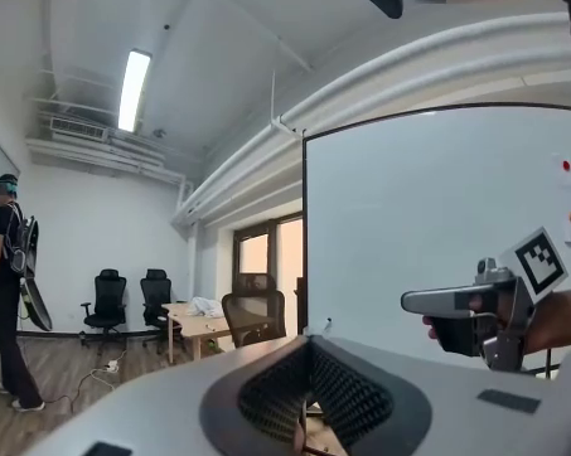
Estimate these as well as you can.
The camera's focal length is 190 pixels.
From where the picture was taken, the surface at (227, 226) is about 263 centimeters away.
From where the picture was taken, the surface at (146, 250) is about 285 centimeters away.
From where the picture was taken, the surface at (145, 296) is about 245 centimeters away.
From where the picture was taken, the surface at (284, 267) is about 208 centimeters away.
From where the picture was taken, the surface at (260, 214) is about 211 centimeters away.
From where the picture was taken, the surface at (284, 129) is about 105 centimeters away.
